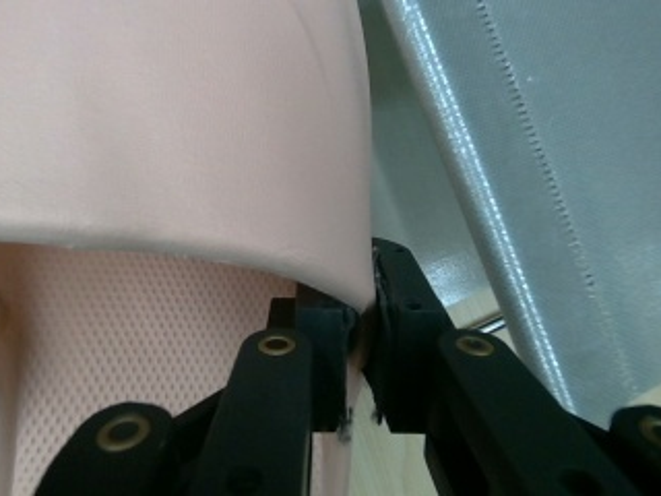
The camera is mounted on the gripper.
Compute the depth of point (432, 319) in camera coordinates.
0.083 metres

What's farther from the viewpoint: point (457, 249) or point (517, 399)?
point (457, 249)

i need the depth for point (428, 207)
0.314 metres

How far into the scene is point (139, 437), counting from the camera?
0.056 metres

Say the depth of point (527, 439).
0.057 metres

